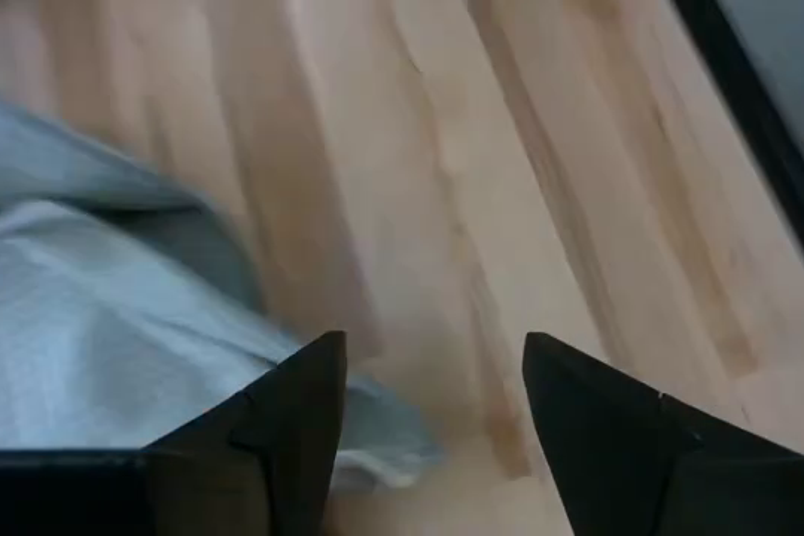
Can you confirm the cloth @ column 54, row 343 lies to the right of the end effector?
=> Nope.
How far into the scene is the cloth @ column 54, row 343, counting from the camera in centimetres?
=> 20.5 cm.
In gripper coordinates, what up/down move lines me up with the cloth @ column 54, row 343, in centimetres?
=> Down: 4.3 cm.
